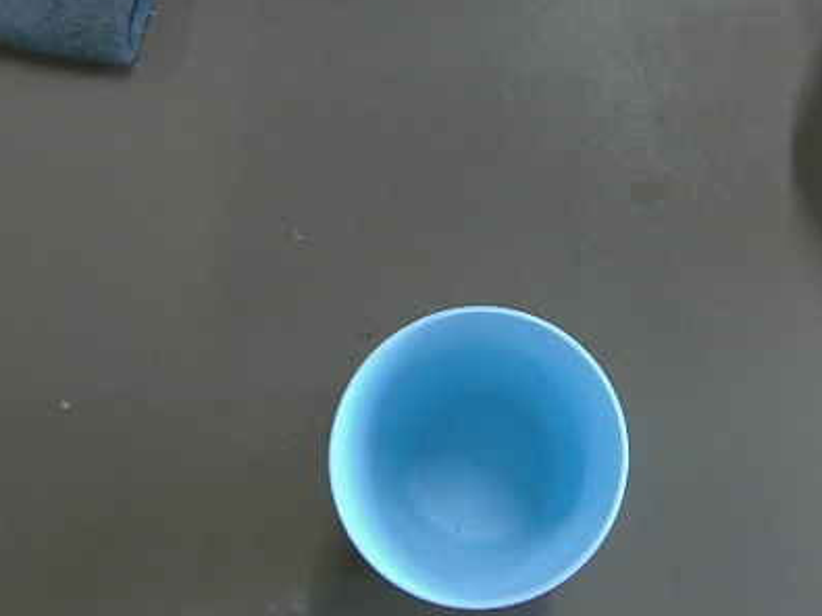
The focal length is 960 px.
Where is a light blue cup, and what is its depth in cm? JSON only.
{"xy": [481, 425], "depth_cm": 33.0}
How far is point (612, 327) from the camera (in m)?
0.339
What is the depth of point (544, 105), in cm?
35.7
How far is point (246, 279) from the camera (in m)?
0.341
